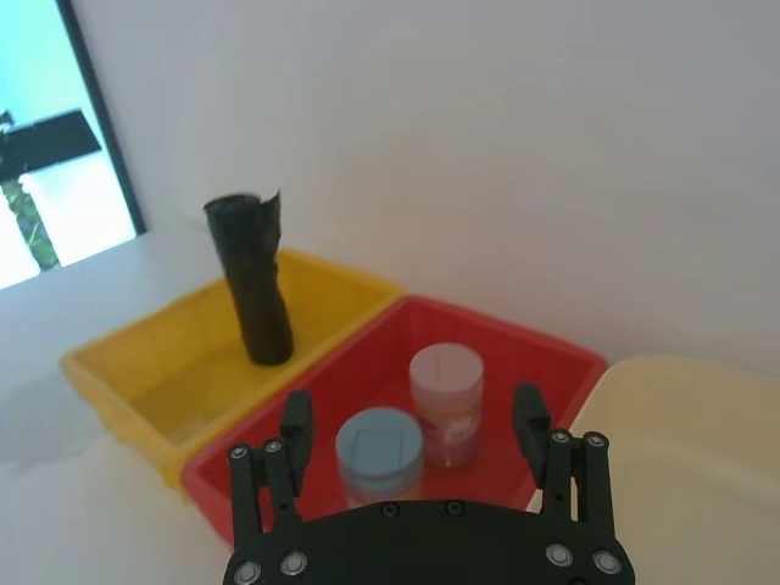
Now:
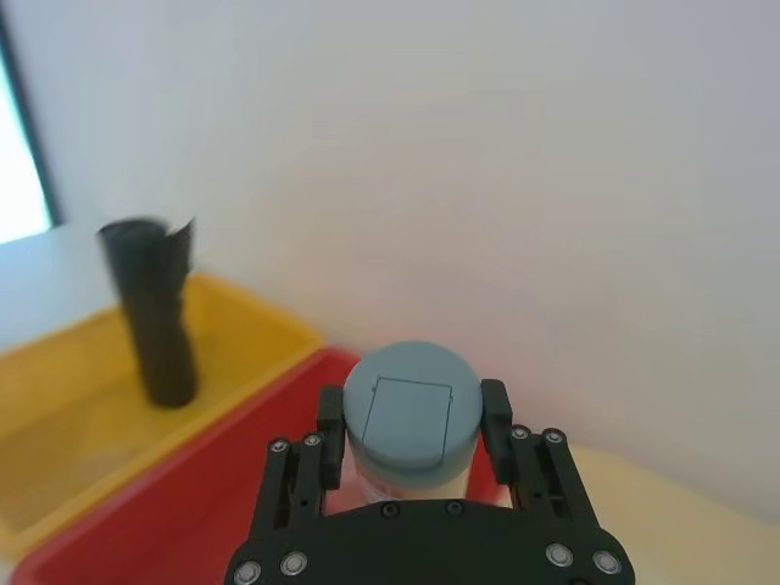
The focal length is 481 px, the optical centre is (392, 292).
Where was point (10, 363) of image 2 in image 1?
[141, 331]
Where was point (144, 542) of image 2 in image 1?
hidden
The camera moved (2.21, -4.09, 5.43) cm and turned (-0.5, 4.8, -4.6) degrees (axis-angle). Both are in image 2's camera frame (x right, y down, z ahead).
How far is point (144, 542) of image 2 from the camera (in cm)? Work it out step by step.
Same point in image 1: hidden, so can't triangulate
Estimated depth ≈ 26.8 cm
